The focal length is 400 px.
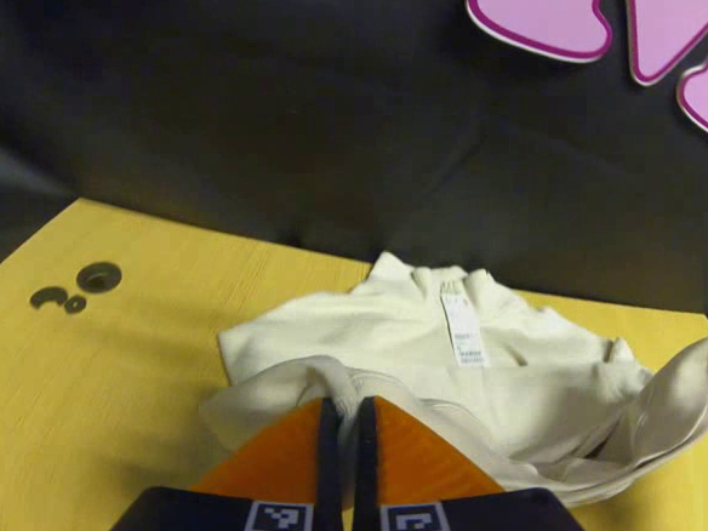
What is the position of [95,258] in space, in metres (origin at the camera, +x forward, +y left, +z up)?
(0.383, 0.303, 0.002)

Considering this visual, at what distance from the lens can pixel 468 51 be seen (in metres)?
0.232

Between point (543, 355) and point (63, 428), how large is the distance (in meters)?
0.468

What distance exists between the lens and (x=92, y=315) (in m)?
0.327

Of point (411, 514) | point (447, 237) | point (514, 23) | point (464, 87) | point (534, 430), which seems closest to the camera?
point (411, 514)

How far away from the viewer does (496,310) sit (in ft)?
1.372

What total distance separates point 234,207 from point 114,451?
30.7cm

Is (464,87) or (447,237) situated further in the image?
(447,237)

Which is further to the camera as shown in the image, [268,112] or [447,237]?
[447,237]

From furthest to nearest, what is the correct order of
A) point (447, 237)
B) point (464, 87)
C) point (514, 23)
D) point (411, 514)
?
1. point (447, 237)
2. point (464, 87)
3. point (514, 23)
4. point (411, 514)

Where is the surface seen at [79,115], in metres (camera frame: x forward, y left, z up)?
(0.296, 0.283, 0.165)

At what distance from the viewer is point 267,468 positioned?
3.61 inches

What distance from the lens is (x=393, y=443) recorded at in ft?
0.356

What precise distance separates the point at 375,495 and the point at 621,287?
0.515 m

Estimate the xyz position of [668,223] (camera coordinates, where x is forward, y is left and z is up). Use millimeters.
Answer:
(338, -363, 44)

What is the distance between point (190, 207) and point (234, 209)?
5.7 cm

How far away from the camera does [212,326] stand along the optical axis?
35.7 centimetres

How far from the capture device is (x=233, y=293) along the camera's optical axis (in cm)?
39.7

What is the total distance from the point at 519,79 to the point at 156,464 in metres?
0.435

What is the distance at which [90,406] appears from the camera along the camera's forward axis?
25.4cm

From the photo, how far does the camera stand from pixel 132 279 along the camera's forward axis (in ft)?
1.236

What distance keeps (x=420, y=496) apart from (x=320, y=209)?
34.5cm

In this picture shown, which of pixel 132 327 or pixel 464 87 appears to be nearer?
pixel 464 87
